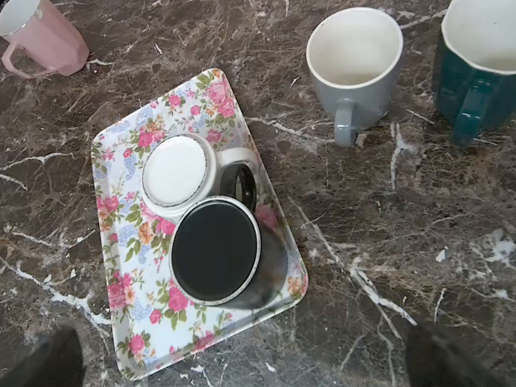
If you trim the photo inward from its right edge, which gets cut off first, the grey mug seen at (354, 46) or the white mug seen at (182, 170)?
the grey mug
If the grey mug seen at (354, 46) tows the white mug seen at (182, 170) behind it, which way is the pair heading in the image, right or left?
right
